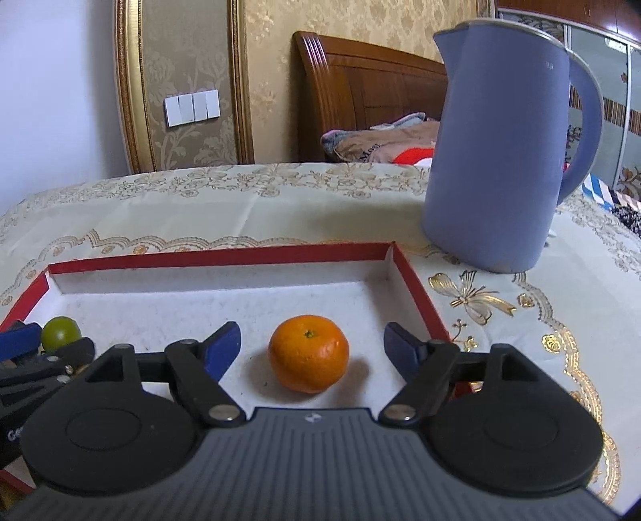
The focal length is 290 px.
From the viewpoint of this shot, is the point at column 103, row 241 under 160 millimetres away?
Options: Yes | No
No
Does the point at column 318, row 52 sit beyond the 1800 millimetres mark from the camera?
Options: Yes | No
No
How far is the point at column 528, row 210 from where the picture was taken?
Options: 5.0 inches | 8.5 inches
8.5 inches
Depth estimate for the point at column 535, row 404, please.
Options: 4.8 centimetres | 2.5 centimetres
4.8 centimetres
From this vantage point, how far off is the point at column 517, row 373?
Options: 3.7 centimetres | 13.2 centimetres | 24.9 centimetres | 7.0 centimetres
7.0 centimetres
